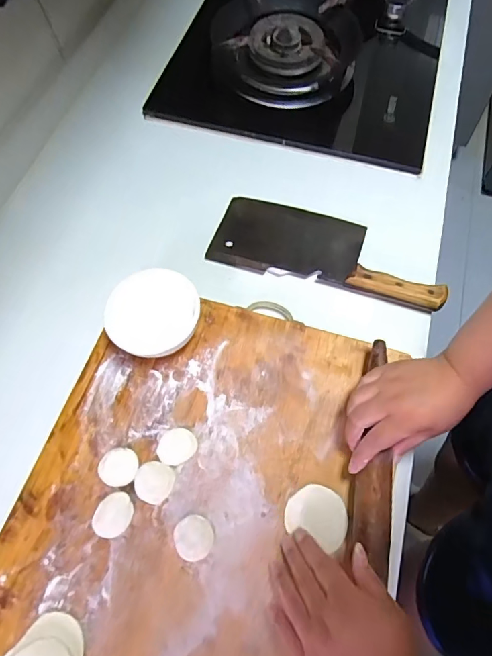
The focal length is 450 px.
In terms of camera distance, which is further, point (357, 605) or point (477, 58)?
point (477, 58)

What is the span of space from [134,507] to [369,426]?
0.785 ft

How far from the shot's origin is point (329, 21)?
28.31 inches

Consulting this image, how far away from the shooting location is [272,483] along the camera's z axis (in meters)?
0.474

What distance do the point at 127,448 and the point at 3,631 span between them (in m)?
0.170

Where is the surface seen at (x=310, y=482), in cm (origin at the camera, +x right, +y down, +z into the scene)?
(6.8, 15.2, 46.8)

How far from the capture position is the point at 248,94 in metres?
0.693

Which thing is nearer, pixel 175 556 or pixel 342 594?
pixel 342 594

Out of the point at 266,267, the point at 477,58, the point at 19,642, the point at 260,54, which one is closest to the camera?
the point at 19,642

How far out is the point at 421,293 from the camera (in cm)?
53.0

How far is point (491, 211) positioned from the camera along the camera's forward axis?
1.531 m

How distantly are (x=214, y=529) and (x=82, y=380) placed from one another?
0.212 metres

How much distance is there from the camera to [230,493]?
47.2 cm

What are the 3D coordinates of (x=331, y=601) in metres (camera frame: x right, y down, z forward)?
(0.070, 0.211, 0.372)

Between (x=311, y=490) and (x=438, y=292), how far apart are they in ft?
0.897

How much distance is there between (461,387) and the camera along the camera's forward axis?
15.98 inches

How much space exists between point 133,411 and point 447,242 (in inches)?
59.41

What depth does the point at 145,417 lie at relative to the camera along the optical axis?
505 millimetres

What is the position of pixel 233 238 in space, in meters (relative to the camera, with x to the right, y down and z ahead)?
(-0.013, -0.123, 0.604)

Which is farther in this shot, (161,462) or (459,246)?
(459,246)

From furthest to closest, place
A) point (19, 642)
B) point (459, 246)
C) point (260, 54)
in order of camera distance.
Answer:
point (459, 246), point (260, 54), point (19, 642)

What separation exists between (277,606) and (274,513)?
0.077m

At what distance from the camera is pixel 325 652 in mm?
351
